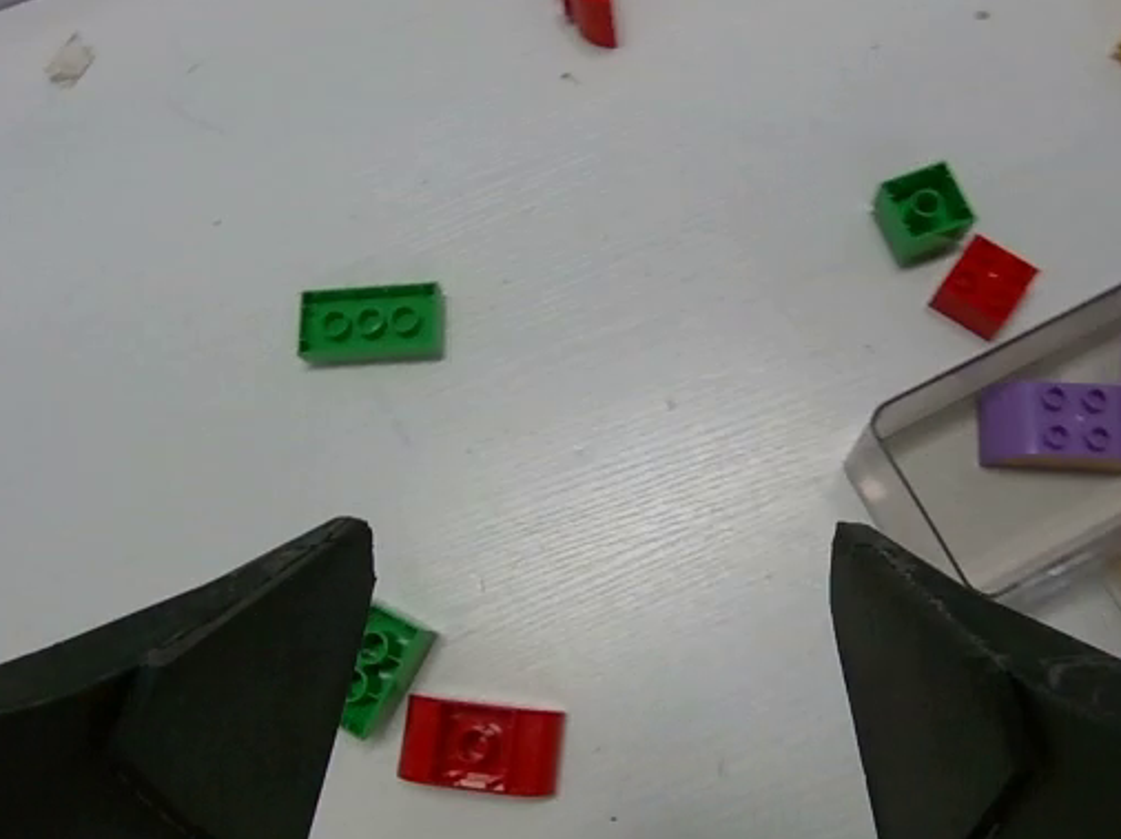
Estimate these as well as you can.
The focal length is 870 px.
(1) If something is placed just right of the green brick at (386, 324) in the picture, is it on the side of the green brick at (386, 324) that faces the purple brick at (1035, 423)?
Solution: yes
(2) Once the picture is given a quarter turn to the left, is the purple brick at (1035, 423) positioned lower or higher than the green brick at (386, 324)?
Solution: higher
